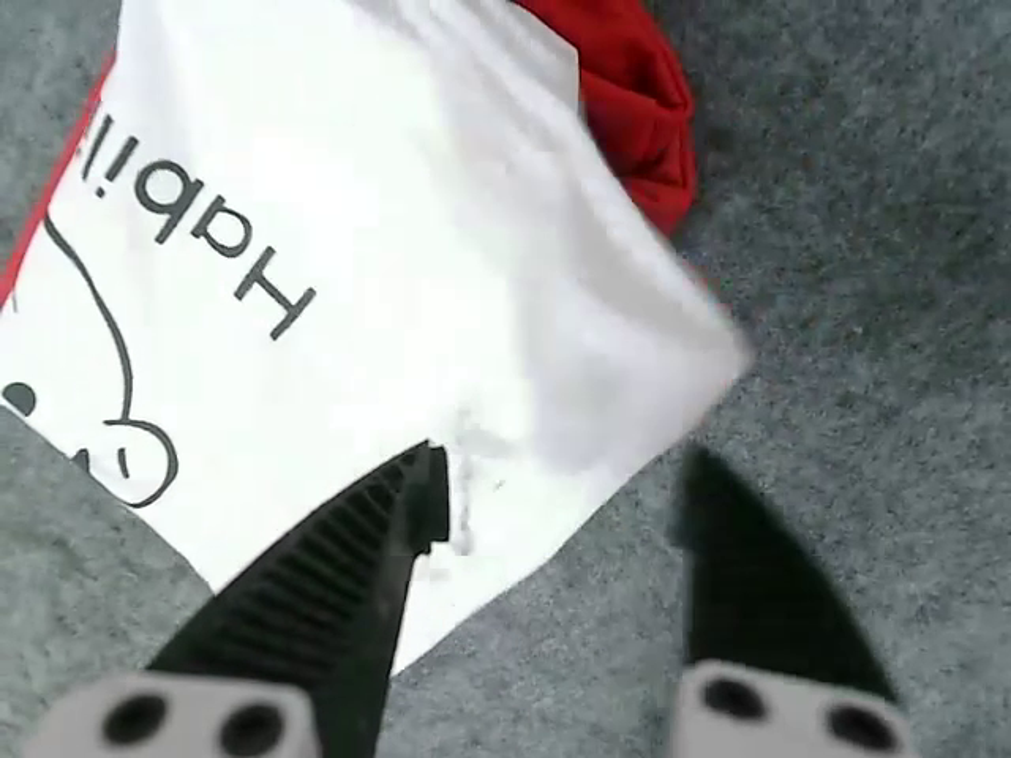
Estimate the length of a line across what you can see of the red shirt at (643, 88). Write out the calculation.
Physical span ≈ 2.3 cm
Edges: (588, 120), (681, 67)
Apparent span = √((681 − 588)² + (120 − 67)²) = 107 px
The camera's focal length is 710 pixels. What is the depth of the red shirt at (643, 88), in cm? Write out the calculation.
Depth = focal length × physical span ÷ apparent span = 710 × 2.3 ÷ 107 = 15.3 cm
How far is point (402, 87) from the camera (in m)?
0.161
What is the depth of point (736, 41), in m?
0.177
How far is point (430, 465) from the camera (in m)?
0.129
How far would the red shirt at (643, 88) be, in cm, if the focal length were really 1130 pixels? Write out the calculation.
Depth = focal length × physical span ÷ apparent span = 1130 × 2.3 ÷ 107 = 24.3 cm
